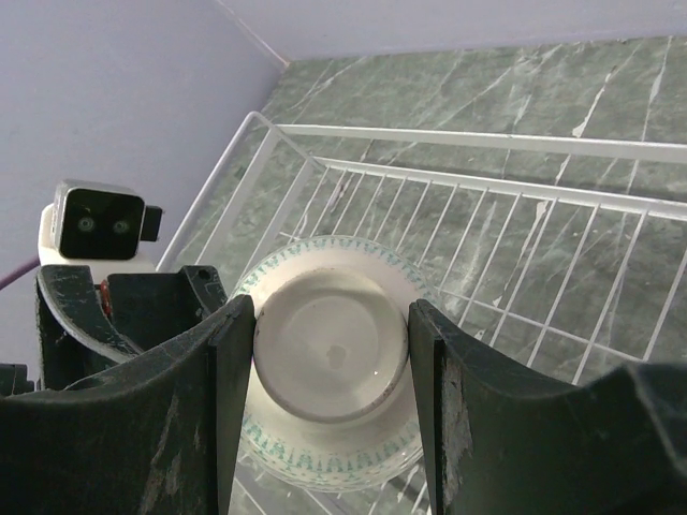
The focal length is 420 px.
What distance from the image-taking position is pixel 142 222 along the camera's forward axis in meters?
0.257

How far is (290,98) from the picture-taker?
2.133ft

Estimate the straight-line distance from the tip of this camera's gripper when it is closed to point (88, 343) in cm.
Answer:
11.5

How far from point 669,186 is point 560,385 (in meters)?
0.290

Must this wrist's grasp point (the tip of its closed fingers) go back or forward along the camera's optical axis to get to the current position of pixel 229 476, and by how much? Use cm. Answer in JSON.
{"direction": "back", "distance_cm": 4.0}

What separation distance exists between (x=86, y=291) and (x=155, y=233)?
76mm

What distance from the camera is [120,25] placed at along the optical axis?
1.846 ft

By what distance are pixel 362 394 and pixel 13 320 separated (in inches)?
25.21

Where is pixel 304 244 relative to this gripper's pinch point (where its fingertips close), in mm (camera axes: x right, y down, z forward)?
(-16, -21, 23)

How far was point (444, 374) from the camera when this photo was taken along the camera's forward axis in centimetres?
9.4

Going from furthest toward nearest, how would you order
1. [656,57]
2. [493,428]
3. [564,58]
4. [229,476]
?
[564,58] > [656,57] > [229,476] > [493,428]

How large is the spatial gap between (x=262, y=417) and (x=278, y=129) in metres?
0.332

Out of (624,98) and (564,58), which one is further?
(564,58)

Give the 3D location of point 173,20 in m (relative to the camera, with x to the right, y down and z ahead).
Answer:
(-0.258, -0.338, 0.604)

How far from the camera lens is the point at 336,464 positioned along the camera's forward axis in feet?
0.463

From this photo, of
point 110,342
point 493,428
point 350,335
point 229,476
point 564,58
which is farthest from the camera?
point 564,58

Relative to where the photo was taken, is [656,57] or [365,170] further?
[365,170]

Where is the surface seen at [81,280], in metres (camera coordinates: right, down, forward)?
(-0.131, 0.013, 0.203)

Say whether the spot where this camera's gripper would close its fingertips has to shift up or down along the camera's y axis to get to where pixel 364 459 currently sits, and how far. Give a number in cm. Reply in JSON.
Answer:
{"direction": "down", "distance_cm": 5.3}

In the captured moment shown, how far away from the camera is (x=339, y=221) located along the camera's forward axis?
0.470 meters

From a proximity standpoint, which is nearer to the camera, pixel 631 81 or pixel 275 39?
pixel 631 81

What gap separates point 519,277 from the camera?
324 millimetres

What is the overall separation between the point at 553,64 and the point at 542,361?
0.268m

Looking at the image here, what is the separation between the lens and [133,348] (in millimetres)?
187

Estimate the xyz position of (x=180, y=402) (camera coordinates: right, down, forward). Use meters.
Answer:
(-0.032, 0.028, 0.078)

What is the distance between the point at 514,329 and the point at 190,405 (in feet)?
0.902

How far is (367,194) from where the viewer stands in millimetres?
461
